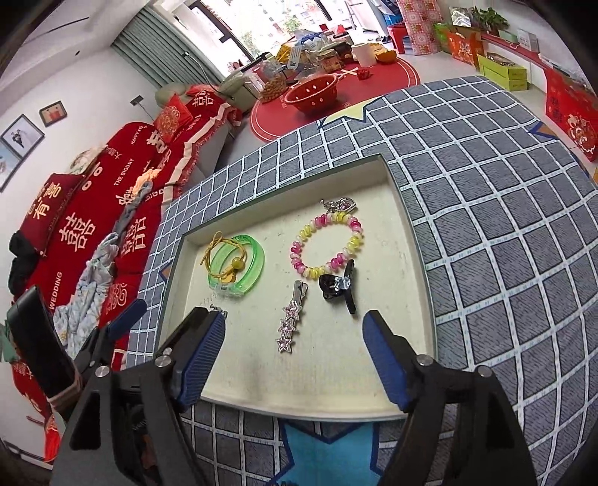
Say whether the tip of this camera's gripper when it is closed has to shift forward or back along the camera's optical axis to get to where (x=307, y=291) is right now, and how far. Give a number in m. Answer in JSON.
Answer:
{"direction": "forward", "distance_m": 0.070}

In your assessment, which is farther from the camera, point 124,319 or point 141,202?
point 141,202

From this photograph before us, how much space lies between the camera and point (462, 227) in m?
0.152

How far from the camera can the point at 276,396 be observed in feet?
0.550

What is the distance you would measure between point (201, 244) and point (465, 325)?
335 millimetres

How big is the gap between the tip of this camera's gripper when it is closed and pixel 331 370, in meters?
0.064

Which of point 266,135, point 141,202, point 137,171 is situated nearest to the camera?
point 266,135

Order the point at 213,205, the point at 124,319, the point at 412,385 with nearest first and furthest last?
the point at 412,385 < the point at 124,319 < the point at 213,205

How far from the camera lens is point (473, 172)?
163 mm

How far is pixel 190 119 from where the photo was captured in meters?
1.602

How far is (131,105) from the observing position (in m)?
1.775

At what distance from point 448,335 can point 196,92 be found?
277.0 centimetres

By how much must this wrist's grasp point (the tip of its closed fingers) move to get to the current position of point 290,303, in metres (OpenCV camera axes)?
(-0.003, 0.004, 0.064)

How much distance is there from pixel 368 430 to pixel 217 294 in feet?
0.696

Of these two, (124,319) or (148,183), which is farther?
(148,183)

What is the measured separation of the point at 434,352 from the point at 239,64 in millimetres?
4661

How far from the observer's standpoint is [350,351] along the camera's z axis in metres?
0.158

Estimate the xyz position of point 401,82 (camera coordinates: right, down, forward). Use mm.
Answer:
(323, -513, 480)

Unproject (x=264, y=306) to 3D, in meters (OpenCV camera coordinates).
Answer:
(-0.027, 0.049, 0.216)

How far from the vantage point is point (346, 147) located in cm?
27.0

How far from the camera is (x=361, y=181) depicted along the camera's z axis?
0.699 ft

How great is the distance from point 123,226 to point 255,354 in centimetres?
129.2

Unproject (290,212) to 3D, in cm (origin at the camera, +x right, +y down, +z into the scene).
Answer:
(-0.2, -4.8, 25.7)

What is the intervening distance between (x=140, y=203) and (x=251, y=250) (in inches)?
45.92

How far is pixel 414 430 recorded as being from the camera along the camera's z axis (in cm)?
4.3

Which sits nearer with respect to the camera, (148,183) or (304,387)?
(304,387)

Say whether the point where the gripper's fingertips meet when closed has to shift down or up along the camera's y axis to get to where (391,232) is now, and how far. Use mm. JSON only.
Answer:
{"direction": "up", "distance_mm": 56}
